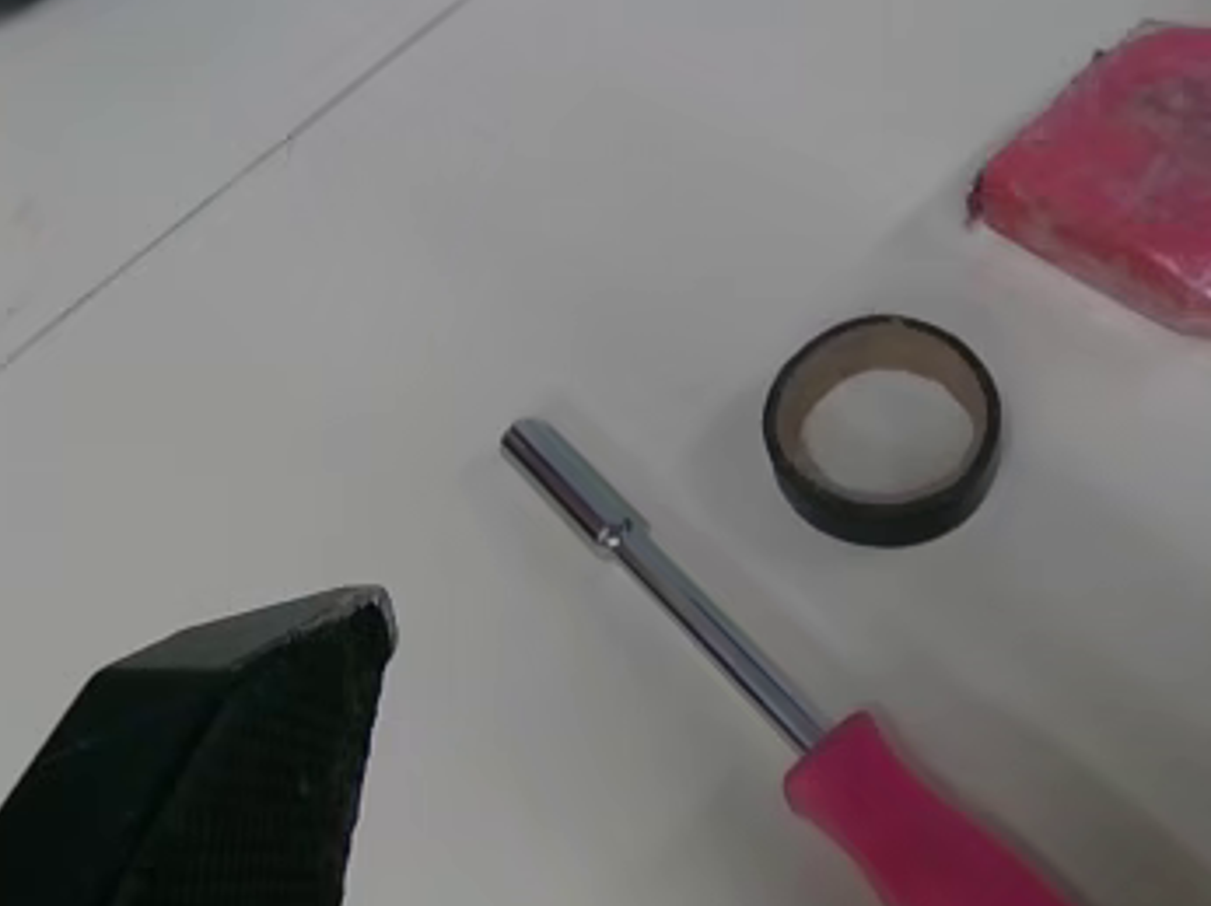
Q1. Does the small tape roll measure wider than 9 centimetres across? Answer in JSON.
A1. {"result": false}

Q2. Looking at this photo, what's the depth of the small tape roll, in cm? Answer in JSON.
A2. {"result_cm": 25.6}

